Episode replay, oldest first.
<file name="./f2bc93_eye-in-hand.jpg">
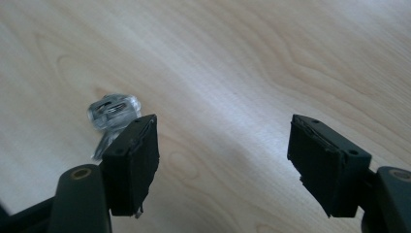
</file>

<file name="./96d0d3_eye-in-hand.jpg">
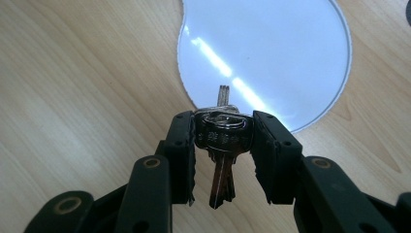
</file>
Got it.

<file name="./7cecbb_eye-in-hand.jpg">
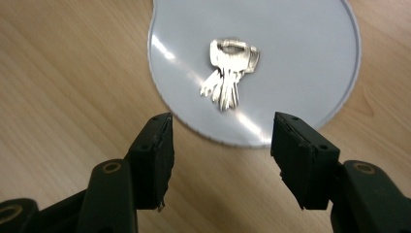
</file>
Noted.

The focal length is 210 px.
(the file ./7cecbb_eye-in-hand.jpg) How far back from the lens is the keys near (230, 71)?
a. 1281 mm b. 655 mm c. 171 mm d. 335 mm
c.
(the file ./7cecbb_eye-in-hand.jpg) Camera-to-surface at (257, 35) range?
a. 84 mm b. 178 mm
b.
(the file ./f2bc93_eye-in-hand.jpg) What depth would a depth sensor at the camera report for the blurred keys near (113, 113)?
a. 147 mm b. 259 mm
a.
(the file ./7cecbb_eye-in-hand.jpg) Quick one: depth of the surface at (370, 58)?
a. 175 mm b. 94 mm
a.
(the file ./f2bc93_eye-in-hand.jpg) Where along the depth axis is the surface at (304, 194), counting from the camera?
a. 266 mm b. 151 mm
b.
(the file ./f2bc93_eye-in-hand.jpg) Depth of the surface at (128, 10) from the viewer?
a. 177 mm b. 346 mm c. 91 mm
a.
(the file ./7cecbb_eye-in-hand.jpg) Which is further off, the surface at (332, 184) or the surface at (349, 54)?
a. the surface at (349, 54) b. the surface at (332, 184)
a.
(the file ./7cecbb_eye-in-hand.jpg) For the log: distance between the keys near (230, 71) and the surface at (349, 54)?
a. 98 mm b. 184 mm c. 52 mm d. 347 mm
a.
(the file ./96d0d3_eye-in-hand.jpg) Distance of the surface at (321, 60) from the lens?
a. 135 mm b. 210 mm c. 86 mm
b.
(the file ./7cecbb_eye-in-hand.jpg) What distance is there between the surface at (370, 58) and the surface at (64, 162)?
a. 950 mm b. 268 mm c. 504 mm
b.
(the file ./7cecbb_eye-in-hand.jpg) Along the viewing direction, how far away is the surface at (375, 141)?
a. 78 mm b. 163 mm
b.
